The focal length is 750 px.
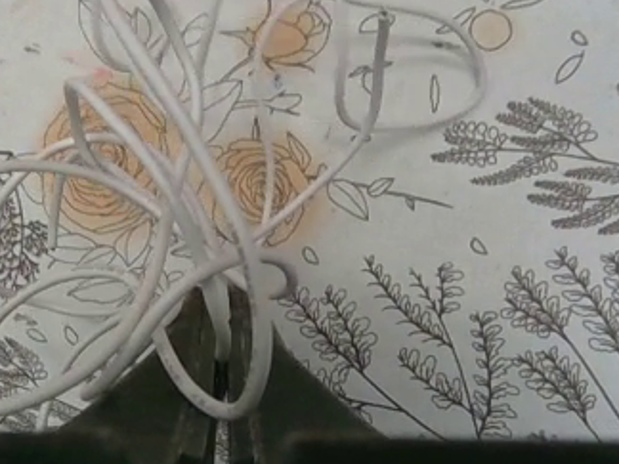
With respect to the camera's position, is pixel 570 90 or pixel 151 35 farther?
pixel 151 35

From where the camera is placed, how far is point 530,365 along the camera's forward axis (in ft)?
0.541

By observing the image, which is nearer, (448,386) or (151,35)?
(448,386)

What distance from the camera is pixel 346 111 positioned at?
177mm

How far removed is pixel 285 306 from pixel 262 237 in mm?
17

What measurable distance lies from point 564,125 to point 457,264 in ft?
0.124

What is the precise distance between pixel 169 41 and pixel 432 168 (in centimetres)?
7.2

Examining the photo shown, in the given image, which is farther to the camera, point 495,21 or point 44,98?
point 44,98

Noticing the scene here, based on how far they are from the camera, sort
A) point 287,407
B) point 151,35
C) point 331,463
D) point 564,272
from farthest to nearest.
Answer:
1. point 151,35
2. point 564,272
3. point 287,407
4. point 331,463

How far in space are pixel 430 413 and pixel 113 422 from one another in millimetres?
102

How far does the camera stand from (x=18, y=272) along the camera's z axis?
19.3 cm

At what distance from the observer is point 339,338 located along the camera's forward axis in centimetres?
17.4

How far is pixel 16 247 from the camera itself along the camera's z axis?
0.636 feet

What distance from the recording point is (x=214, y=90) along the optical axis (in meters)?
0.185

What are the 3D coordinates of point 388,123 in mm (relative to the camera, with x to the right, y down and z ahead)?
(18, -25, 175)

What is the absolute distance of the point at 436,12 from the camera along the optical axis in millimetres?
175

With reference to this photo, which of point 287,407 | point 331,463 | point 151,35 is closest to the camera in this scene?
point 331,463

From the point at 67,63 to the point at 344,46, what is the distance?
7.5cm

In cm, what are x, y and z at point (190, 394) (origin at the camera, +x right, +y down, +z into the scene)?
(-1.5, 2.0, 9.0)

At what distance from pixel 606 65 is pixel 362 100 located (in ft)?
0.172

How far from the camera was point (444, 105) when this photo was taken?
0.173 metres

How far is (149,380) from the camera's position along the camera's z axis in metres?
0.095

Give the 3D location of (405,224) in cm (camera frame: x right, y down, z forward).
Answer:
(2.1, -0.2, 17.3)
